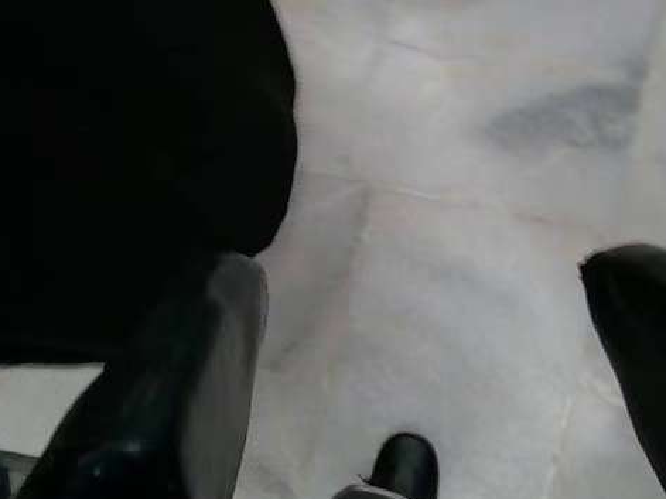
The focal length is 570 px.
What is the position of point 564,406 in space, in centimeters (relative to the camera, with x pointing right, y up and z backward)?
(24.1, -16.3, -58.6)

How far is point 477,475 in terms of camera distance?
587 mm

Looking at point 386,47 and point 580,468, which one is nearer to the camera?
point 580,468

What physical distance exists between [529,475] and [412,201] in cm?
32.1

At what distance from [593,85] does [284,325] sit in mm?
463

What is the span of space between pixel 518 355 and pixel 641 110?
12.64 inches

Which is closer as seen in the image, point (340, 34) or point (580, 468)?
point (580, 468)

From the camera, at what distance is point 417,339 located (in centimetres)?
63.1

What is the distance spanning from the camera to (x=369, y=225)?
67.4cm

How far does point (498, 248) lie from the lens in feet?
2.095

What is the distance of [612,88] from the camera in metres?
0.661

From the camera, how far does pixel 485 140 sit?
67.3 centimetres

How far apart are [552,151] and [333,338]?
333 millimetres

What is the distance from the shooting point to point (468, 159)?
671 mm

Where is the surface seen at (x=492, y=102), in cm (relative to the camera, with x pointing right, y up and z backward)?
(19.5, 17.9, -68.4)

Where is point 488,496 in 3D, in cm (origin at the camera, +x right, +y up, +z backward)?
(16.0, -25.3, -58.1)

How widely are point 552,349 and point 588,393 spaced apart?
0.056 meters

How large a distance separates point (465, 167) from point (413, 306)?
176mm

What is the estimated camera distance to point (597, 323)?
0.097 meters

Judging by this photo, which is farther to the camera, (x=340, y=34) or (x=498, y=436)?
(x=340, y=34)

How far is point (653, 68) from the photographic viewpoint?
0.660 metres
